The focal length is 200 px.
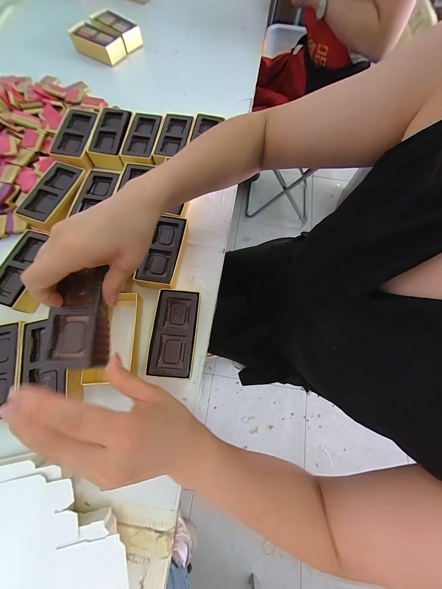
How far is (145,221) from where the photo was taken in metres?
0.186

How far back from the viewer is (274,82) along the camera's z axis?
0.725m

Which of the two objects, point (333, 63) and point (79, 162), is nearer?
point (79, 162)

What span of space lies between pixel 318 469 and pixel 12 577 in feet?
3.354

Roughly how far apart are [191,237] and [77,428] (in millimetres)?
283

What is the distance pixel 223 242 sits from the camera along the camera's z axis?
338 millimetres

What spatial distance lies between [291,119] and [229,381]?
3.085ft

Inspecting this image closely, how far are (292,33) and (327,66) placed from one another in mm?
981

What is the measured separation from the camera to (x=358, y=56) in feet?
1.961

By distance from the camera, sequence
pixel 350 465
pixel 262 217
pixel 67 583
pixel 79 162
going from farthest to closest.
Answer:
pixel 262 217, pixel 350 465, pixel 79 162, pixel 67 583

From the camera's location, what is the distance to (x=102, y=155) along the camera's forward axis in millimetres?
350

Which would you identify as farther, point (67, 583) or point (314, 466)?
point (314, 466)

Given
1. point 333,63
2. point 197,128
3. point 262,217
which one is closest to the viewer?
point 197,128

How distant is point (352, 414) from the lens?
30.3cm

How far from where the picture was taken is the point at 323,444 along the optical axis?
2.855 ft

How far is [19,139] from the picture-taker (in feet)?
1.171

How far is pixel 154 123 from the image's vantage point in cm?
38.5

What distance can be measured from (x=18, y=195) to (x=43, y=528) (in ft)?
1.516

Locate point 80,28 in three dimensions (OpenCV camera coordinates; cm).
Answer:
(-32.3, -61.3, 45.2)

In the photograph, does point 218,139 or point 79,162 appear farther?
point 79,162

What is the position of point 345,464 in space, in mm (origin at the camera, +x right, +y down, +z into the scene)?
(534, 730, 839)

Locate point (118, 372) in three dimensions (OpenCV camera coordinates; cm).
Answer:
(-9.7, 7.4, 18.5)

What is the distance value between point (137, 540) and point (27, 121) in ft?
2.179
